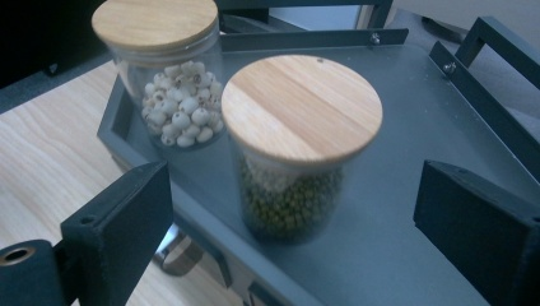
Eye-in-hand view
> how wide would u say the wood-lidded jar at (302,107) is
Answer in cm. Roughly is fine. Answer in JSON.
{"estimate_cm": 5}
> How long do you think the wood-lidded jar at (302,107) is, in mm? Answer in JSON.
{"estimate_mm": 86}
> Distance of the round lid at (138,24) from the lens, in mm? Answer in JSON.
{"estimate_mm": 133}
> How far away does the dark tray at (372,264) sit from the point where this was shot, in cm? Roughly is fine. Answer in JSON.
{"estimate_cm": 14}
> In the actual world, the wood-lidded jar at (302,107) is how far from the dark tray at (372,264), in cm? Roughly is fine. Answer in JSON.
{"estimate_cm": 9}
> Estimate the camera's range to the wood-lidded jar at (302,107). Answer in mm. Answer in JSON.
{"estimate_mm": 108}
